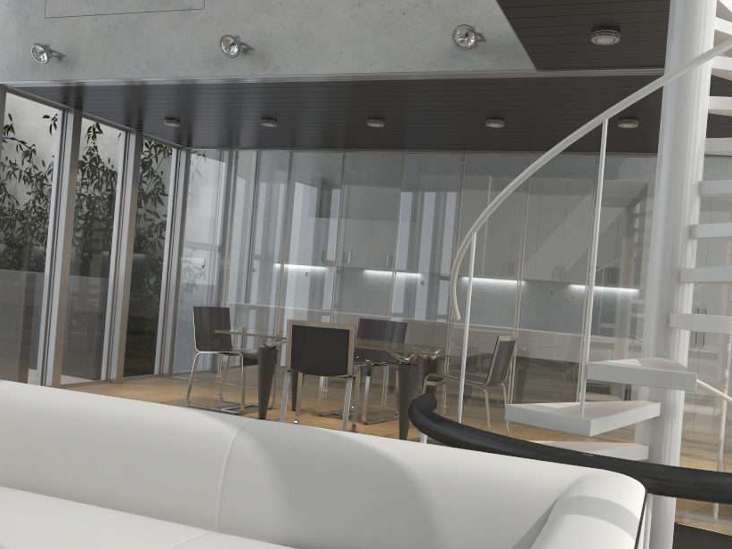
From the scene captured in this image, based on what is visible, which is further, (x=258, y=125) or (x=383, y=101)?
(x=258, y=125)

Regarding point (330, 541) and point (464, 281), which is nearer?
point (330, 541)

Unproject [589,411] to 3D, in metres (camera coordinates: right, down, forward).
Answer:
(0.85, 0.52, 2.96)

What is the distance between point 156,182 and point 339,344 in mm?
3934

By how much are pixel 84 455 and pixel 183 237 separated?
22.1ft

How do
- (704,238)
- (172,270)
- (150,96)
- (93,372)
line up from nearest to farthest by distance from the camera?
(704,238)
(150,96)
(93,372)
(172,270)

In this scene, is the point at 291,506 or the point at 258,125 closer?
the point at 291,506

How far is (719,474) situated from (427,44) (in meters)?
3.69

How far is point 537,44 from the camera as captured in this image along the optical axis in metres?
4.59

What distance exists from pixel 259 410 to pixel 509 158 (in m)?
3.49

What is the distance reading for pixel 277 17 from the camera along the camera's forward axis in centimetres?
580

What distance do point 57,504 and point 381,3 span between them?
13.3 ft

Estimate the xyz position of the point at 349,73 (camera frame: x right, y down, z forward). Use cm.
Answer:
(-11, -141, 557)

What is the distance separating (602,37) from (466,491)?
2.93 meters

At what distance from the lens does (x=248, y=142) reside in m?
8.64

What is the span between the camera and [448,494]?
2.30 meters

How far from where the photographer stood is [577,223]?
7.61 meters

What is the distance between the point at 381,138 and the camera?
776 centimetres

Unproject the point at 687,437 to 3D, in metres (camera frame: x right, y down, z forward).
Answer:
(2.95, 1.50, 7.15)

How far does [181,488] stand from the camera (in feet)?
8.56

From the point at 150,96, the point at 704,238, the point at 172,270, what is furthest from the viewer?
the point at 172,270

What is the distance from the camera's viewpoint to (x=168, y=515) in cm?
263

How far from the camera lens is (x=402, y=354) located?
823 cm
